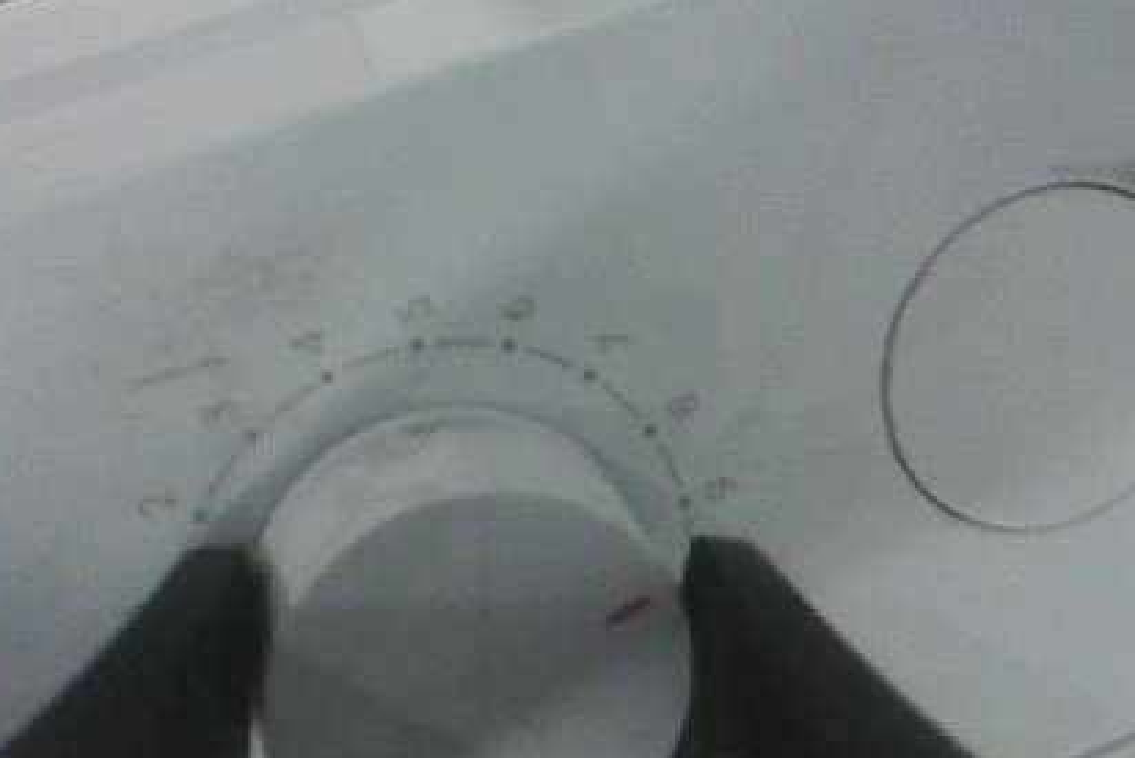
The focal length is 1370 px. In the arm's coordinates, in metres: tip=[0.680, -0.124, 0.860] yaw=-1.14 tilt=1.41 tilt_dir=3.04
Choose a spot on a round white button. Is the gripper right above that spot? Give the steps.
Round white button: pixel (1045, 362)
Spot straight below the gripper: (453, 649)
Error right in the image ~ -0.008 m (as if seen from straight overhead; perspective puts the point's pixel right of the landing spot)
Error up in the image ~ -0.008 m (as if seen from straight overhead; perspective puts the point's pixel above the landing spot)
Image right, in the arm's axes = (cos(yaw), sin(yaw)) = (cos(-1.14), sin(-1.14)) = (0.418, -0.909)
Image up, in the arm's axes = (-sin(yaw), cos(yaw)) = (0.909, 0.418)
Move = error right * image right + error up * image up = -0.008 * (0.418, -0.909) + (-0.008) * (0.909, 0.418) = (-0.011, 0.004) m
New position = tip + move = (0.680, -0.124) + (-0.011, 0.004) = (0.669, -0.120) m
Length of the move = sqrt((-0.011)**2 + 0.004**2) = 0.012 m
Lined up (within 0.02 m)? 0.012 < 0.02, so yes
